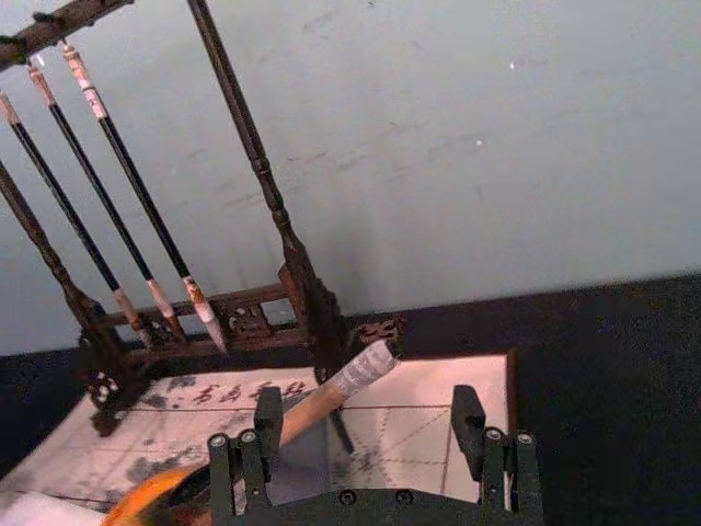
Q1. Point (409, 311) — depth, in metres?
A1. 0.457 metres

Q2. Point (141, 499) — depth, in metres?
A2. 0.313 metres

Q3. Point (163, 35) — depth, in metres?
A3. 0.398 metres

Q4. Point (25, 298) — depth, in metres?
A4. 0.672 metres

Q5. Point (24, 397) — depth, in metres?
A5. 0.586 metres

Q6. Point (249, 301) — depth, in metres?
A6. 0.369 metres

